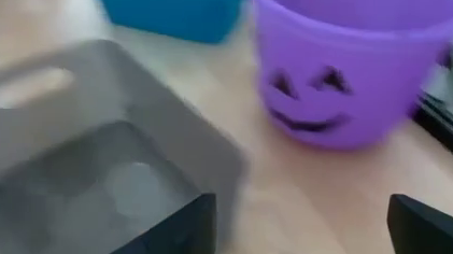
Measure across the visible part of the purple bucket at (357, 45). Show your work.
True size ≈ 13.7 cm
Edge pixels: (257, 52), (443, 52)
Apparent size = 443 − 257 = 186 px
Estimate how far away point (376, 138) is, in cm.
30.6
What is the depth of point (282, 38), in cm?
24.2
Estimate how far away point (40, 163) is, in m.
0.296
